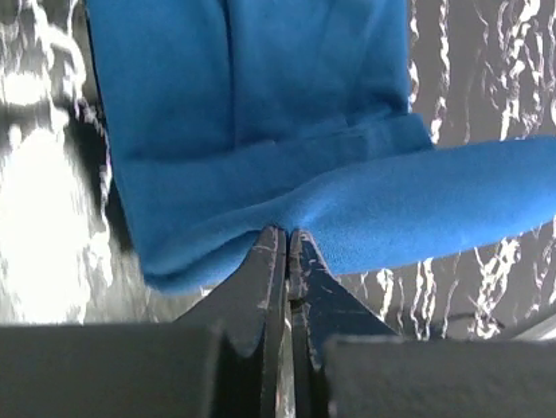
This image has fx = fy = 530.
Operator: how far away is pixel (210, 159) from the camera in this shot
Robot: 29.0 cm
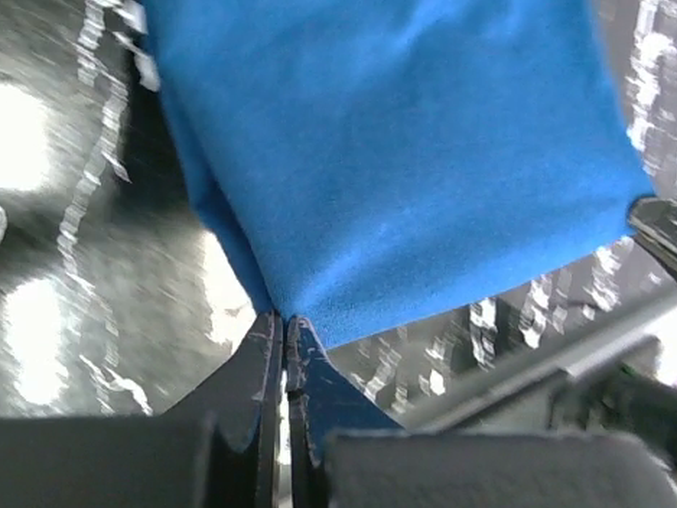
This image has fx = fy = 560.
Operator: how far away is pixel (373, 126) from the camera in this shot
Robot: 20.7 cm
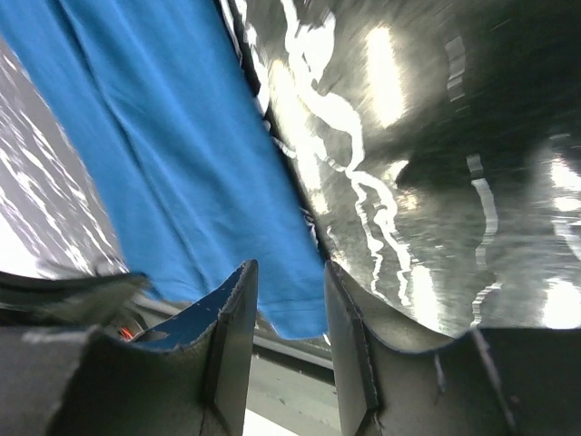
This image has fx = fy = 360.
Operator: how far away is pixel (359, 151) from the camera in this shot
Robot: 16.1 cm
